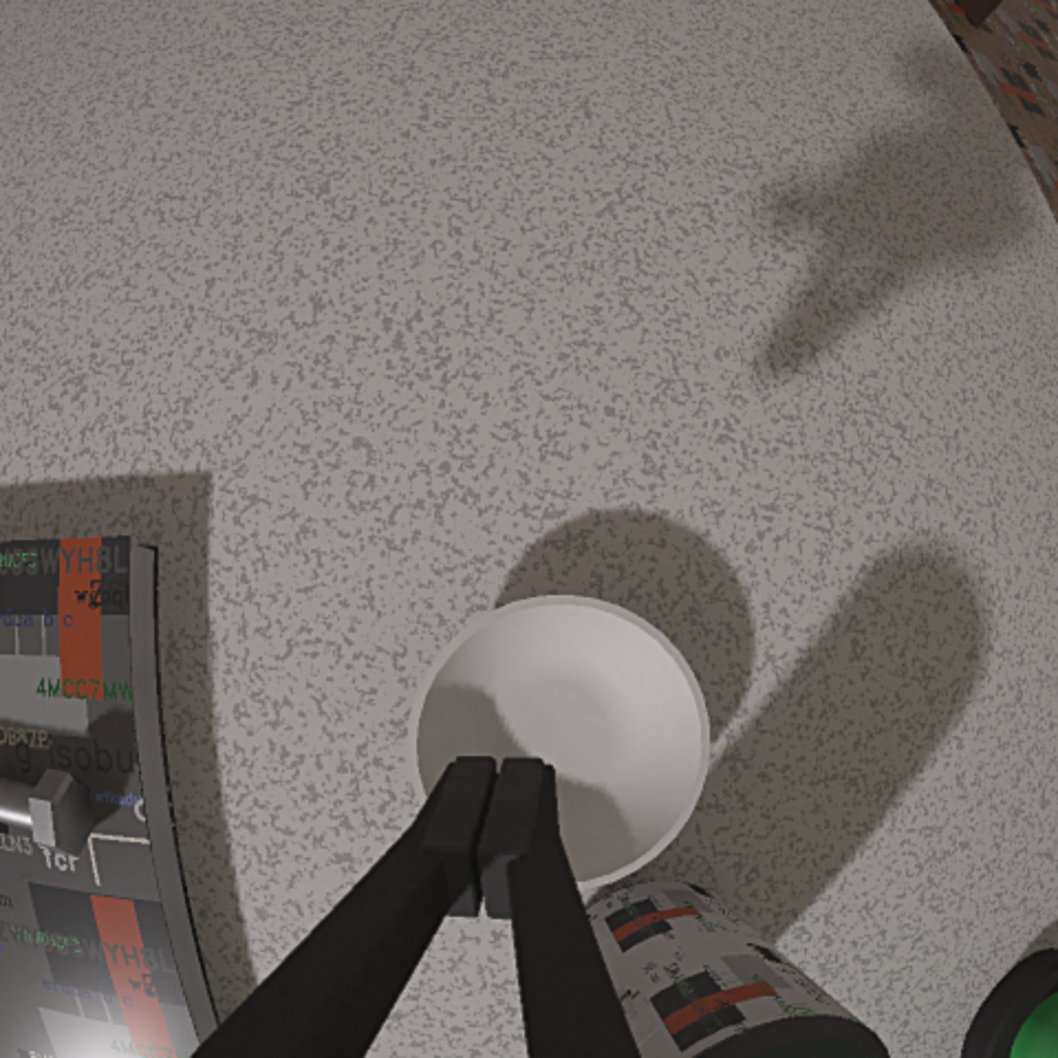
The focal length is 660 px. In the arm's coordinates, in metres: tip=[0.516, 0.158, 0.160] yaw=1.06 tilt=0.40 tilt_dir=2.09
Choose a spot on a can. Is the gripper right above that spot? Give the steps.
Can: at (715, 981)
Going straight down, the gripper lands at: (484, 716)
Gap right in the picture ≈ 0.051 m
Gap up in the picture ≈ -0.063 m
Picture right, in the arm's axes = (cos(yaw), sin(yaw)) = (cos(1.06), sin(1.06)) = (0.489, 0.872)
Picture up, in the arm's axes = (-sin(yaw), cos(yaw)) = (-0.872, 0.489)
Move = gap right * picture right + gap up * picture up = 0.051 * (0.489, 0.872) + (-0.063) * (-0.872, 0.489) = (0.080, 0.014) m
Target = tip + move = (0.516, 0.158) + (0.080, 0.014) = (0.596, 0.172) m
Length of the move = sqrt(0.080^2 + 0.014^2) = 0.081 m
Lined up (within 0.02 m)? 0.081 >= 0.02, so no
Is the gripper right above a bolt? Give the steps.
Bolt: at (7, 801)
Going straight down, the gripper lands at: (484, 716)
Gap right in the picture ≈ -0.161 m
Gap up in the picture ≈ -0.033 m
Picture right, in the arm's axes = (cos(yaw), sin(yaw)) = (cos(1.06), sin(1.06)) = (0.489, 0.872)
Picture up, in the arm's axes = (-sin(yaw), cos(yaw)) = (-0.872, 0.489)
Move = gap right * picture right + gap up * picture up = -0.161 * (0.489, 0.872) + (-0.033) * (-0.872, 0.489) = (-0.050, -0.157) m
Target = tip + move = (0.516, 0.158) + (-0.050, -0.157) = (0.466, 0.001) m
Length of the move = sqrt((-0.050)^2 + (-0.157)^2) = 0.165 m
Lined up (within 0.02 m)? 0.165 >= 0.02, so no
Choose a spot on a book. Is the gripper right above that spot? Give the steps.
Book: at (23, 706)
Going straight down, the gripper lands at: (484, 716)
Gap right in the picture ≈ -0.166 m
Gap up in the picture ≈ -0.004 m
Picture right, in the arm's axes = (cos(yaw), sin(yaw)) = (cos(1.06), sin(1.06)) = (0.489, 0.872)
Picture up, in the arm's axes = (-sin(yaw), cos(yaw)) = (-0.872, 0.489)
Move = gap right * picture right + gap up * picture up = -0.166 * (0.489, 0.872) + (-0.004) * (-0.872, 0.489) = (-0.078, -0.147) m
Target = tip + move = (0.516, 0.158) + (-0.078, -0.147) = (0.438, 0.011) m
Length of the move = sqrt((-0.078)^2 + (-0.147)^2) = 0.166 m
Lined up (within 0.02 m)? 0.166 >= 0.02, so no
